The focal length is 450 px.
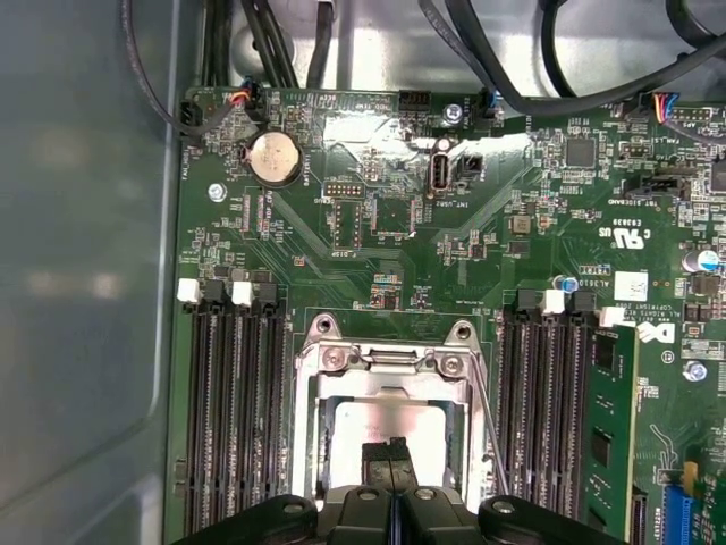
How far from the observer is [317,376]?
17.7 cm

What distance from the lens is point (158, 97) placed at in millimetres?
169

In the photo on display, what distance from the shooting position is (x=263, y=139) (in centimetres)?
17.8

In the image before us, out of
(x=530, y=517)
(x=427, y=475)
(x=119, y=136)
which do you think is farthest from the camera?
(x=427, y=475)

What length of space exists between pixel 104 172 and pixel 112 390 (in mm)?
71

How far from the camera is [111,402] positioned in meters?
0.148

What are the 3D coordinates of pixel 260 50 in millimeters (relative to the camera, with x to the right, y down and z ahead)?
(-44, -98, 194)

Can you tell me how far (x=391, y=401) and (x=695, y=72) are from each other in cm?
18.8

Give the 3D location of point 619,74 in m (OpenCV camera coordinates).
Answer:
(0.112, -0.087, 0.192)

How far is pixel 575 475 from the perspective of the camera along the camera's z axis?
0.175 metres

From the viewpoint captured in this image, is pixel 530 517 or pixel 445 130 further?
pixel 445 130

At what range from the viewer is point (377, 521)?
0.094 metres

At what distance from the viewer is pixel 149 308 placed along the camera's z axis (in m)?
0.171

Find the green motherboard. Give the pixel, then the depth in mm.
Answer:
(376, 227), 182 mm

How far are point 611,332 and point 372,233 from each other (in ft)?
0.313

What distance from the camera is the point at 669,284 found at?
0.585ft

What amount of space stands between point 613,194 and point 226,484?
19.5cm
